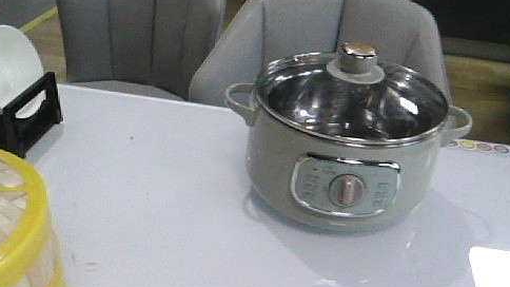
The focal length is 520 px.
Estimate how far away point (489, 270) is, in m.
0.62
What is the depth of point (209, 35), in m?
1.33
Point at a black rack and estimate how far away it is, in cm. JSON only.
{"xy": [8, 133], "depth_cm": 66.6}
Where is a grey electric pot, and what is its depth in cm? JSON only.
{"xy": [318, 163], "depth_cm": 56.5}
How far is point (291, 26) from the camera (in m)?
0.96
